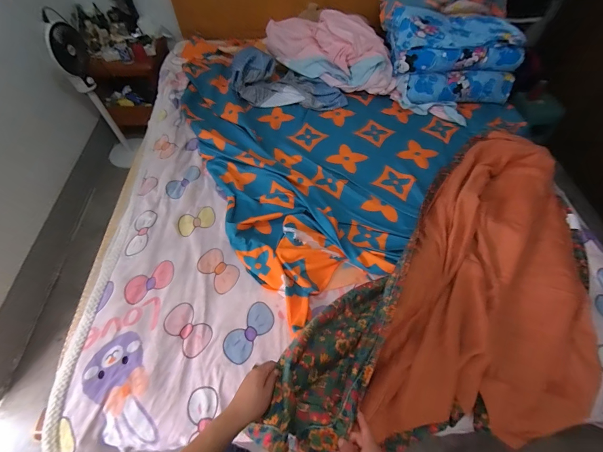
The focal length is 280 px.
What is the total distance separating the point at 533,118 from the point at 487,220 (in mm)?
1826

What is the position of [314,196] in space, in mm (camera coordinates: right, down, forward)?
(51, -114, 1085)

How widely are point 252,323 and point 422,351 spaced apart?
18.93 inches

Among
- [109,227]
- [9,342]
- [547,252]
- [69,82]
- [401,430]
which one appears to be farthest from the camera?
[69,82]

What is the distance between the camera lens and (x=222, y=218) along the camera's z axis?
106.6 centimetres

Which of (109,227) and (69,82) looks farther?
(69,82)

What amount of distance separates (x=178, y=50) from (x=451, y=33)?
1583 mm

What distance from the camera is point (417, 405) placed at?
26.81 inches

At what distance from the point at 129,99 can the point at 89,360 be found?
6.071ft

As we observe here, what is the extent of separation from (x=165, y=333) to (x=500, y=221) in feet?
3.615

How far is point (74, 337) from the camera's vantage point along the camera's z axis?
2.700 ft

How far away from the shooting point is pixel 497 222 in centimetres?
90.8

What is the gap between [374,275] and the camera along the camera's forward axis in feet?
2.960

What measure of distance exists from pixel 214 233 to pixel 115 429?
0.616 meters

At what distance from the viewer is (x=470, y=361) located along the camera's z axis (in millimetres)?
718

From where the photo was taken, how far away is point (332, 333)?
0.615 metres

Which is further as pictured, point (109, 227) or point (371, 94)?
point (371, 94)

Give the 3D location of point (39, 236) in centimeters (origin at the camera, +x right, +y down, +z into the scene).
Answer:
(-135.1, 5.3, 143.7)

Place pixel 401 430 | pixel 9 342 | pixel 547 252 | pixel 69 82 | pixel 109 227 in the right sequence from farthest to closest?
pixel 69 82, pixel 9 342, pixel 109 227, pixel 547 252, pixel 401 430

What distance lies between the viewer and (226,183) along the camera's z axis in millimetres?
1132

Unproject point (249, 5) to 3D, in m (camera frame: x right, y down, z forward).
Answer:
(-0.363, -1.545, 1.949)

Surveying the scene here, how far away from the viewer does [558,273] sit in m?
0.858

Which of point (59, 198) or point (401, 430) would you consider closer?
point (401, 430)
